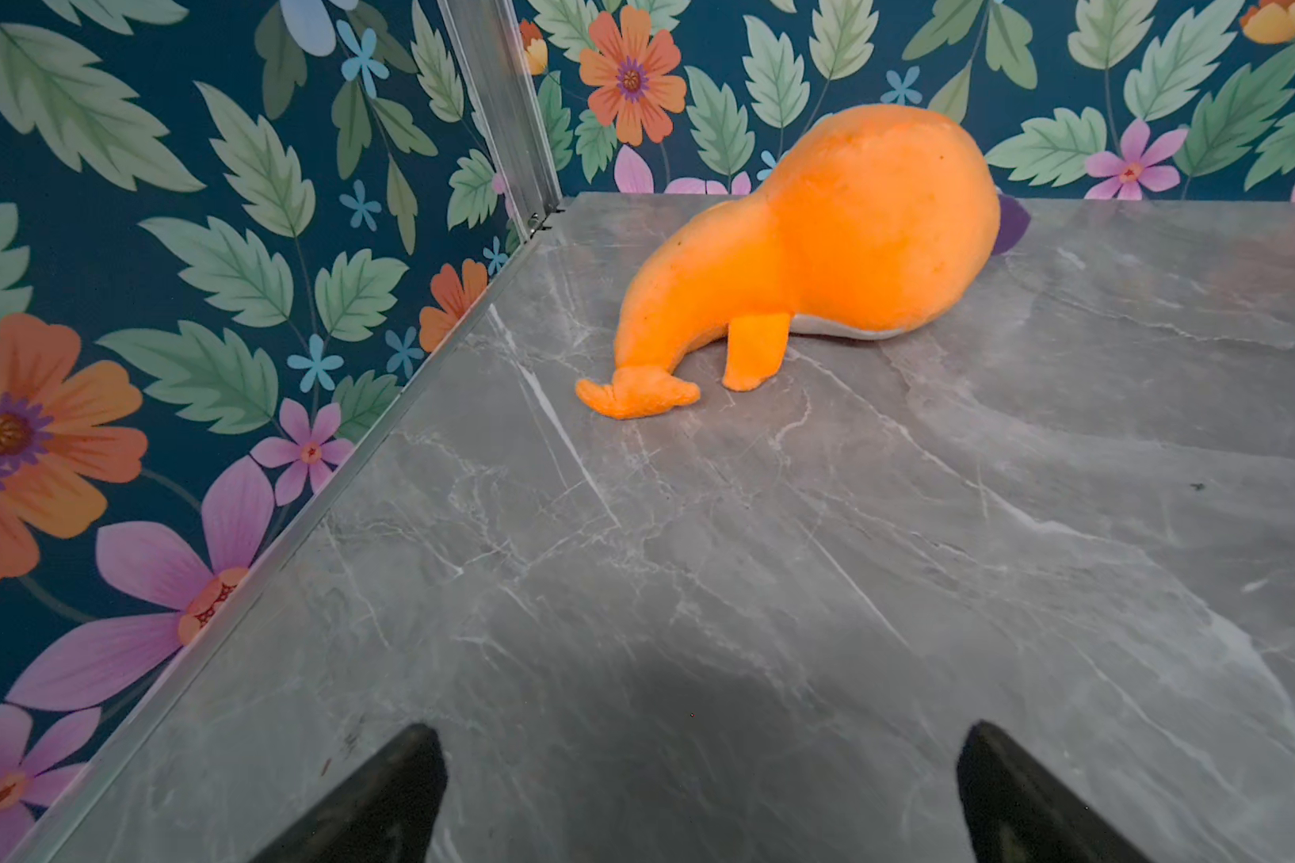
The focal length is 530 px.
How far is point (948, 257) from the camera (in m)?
0.238
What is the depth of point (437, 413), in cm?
30.1
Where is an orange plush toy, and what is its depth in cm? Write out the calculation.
Pixel: (858, 242)
Edges: (620, 316), (991, 178)
Span in the image = sqrt((991 - 620)^2 + (316 - 178)^2) = 396 px
Actual span: about 18.4 cm
Distance = focal length * actual span / span in the image = 530 * 18.4 / 396 = 24.6 cm
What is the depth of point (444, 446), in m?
0.281
